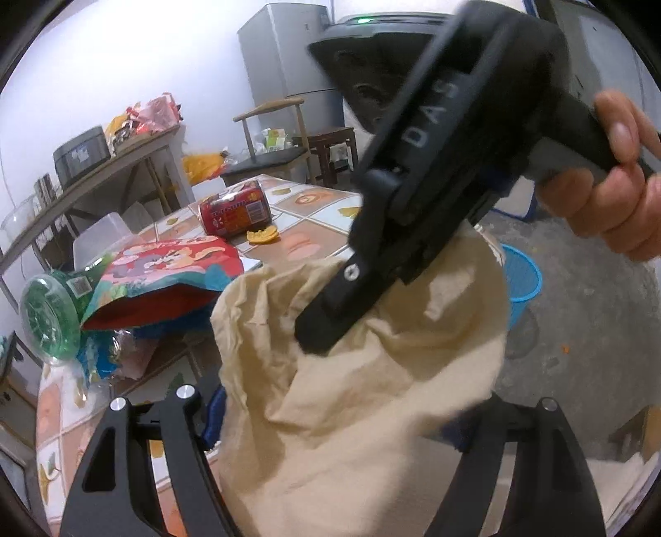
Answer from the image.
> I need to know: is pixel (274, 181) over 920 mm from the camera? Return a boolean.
False
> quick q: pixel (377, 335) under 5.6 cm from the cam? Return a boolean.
False
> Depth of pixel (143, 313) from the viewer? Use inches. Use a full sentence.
Pixel (143, 313) is at a depth of 5.3 in.
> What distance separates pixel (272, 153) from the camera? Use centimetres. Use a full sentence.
In camera coordinates, pixel (272, 153) has a depth of 132.0 cm.
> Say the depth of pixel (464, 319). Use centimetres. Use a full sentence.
The camera sees pixel (464, 319) at a depth of 7.6 cm.
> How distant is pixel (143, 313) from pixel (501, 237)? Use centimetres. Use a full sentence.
distance from pixel (501, 237) to pixel (143, 313) is roughly 131.1 cm
